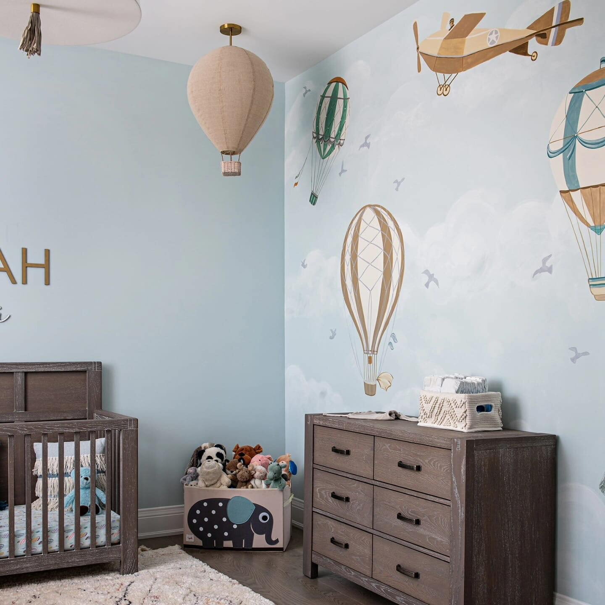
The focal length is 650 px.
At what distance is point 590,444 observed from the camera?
2068 mm

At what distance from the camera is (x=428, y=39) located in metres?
2.77

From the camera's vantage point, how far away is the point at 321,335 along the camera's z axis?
3.42 meters

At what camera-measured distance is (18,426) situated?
8.14ft

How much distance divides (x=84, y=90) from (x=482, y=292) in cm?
220

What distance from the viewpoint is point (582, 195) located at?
2119 millimetres

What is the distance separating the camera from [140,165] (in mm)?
3393

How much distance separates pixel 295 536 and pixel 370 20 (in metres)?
2.54

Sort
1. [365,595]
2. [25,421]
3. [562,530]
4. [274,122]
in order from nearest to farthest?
[562,530] < [365,595] < [25,421] < [274,122]

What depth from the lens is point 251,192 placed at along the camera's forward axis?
369 cm

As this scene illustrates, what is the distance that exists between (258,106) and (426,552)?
197cm

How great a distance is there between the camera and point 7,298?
305 centimetres

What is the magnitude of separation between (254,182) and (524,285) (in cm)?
186

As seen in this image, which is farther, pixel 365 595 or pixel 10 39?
pixel 10 39

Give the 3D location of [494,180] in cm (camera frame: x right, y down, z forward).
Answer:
(72, -46, 244)

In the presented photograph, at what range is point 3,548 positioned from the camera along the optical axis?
245cm

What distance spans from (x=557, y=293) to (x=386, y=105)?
1.29 meters

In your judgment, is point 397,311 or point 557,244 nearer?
point 557,244

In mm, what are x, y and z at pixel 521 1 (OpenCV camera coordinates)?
(790, -1084, 2344)

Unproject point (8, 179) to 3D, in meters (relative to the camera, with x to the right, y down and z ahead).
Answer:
(-1.39, -0.58, 3.07)

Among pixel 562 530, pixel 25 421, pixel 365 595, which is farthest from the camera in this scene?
pixel 25 421

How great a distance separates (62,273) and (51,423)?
0.91m

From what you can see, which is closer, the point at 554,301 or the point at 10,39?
the point at 554,301
